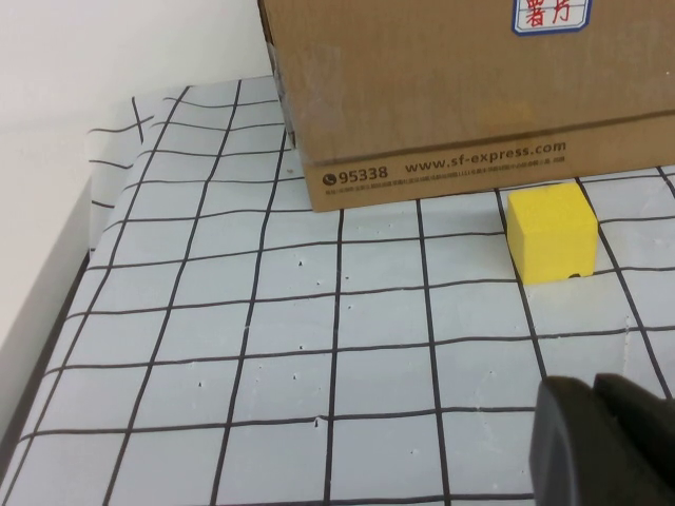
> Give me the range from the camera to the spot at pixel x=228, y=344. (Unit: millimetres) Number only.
336
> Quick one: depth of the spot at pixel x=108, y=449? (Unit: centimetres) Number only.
29.7
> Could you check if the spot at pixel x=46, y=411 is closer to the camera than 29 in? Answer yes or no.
yes
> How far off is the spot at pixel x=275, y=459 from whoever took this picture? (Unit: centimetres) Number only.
27.9
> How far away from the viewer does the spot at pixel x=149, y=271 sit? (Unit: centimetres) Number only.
39.1
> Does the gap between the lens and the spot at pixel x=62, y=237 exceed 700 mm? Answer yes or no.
no
